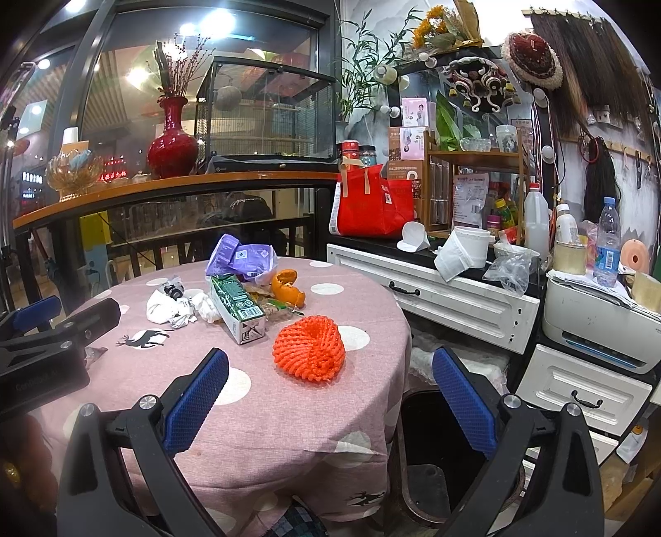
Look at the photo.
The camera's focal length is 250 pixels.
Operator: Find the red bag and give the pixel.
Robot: (x=372, y=203)
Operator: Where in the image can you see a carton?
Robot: (x=238, y=306)
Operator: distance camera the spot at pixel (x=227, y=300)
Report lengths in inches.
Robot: 13.4
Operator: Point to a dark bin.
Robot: (x=438, y=446)
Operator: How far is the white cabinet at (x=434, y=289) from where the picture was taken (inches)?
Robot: 26.0
